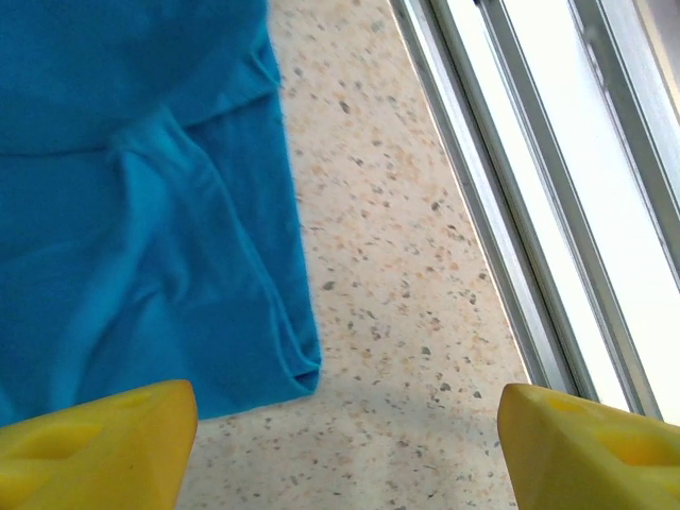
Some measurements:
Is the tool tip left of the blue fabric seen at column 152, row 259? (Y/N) N
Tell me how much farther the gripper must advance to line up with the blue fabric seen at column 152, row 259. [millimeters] Estimated 91mm.
